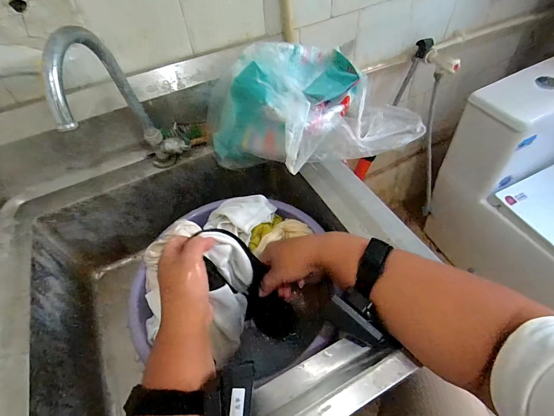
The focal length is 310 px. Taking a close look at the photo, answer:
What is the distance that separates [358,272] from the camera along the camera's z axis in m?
0.365

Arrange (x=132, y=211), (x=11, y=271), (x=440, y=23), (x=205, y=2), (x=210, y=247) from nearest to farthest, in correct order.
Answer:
(x=210, y=247) → (x=11, y=271) → (x=205, y=2) → (x=132, y=211) → (x=440, y=23)

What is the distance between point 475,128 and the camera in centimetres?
85.3

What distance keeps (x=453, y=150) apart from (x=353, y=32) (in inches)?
19.19

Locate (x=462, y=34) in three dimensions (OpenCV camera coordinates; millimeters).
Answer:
(496, -466, 845)

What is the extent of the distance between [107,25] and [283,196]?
450 mm

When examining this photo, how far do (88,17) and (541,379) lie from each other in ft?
2.276

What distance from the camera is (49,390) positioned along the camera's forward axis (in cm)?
40.3

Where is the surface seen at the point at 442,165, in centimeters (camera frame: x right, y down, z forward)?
(52.9, -13.4, 100.6)

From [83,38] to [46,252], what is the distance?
0.358 m

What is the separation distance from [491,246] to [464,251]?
0.335 feet

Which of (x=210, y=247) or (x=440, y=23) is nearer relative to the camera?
(x=210, y=247)

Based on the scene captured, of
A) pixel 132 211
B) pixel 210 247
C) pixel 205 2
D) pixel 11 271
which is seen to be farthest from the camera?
pixel 132 211

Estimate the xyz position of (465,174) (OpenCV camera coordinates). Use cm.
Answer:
(56.6, -10.1, 94.8)

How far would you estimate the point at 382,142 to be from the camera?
55.1 cm

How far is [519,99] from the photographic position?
0.841 metres

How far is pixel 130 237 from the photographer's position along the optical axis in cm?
64.1

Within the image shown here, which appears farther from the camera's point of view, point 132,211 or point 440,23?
point 440,23

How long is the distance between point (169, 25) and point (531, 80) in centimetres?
88.9

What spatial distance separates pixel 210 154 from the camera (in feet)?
2.001

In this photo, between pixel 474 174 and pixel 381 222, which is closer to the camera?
pixel 381 222

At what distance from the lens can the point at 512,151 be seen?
81.7 cm

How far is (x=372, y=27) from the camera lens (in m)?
0.730
